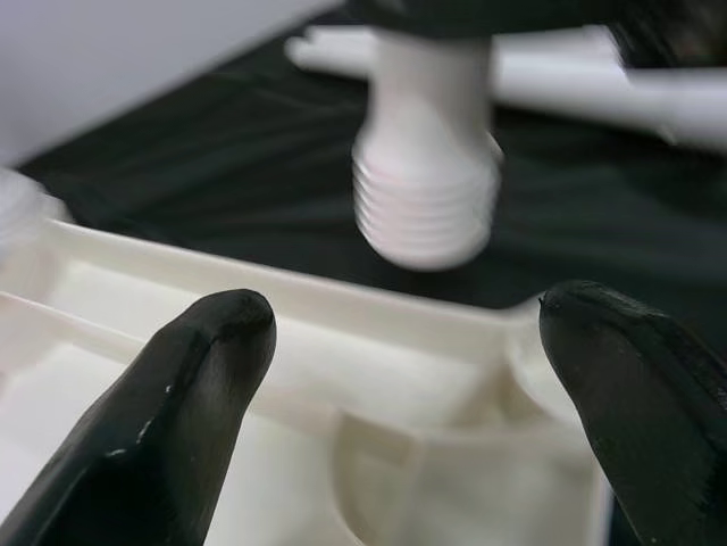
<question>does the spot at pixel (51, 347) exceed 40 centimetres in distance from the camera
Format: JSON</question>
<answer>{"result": false}</answer>
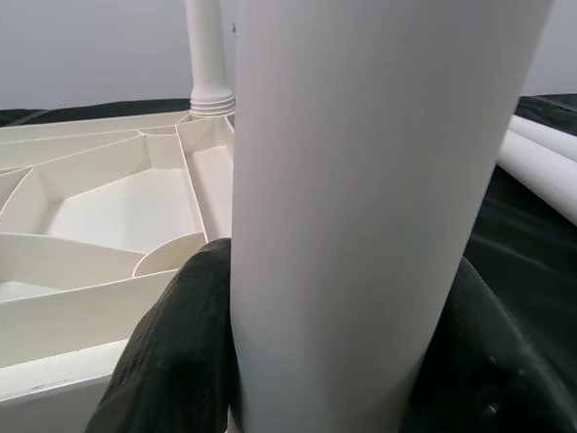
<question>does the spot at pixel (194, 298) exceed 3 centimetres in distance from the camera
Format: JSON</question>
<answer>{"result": true}</answer>
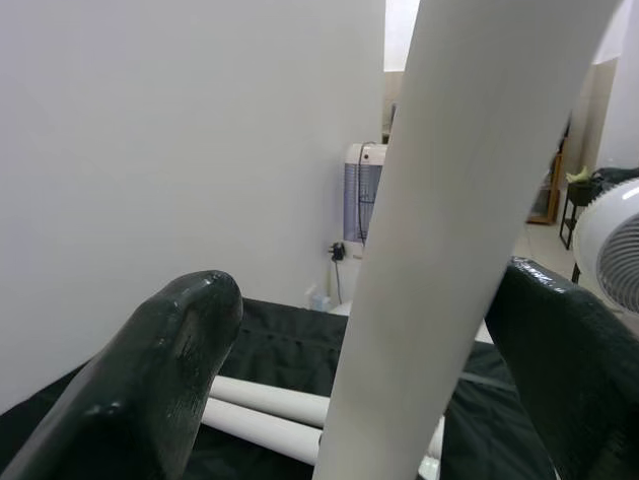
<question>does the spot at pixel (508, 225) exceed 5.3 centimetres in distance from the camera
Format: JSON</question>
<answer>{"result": true}</answer>
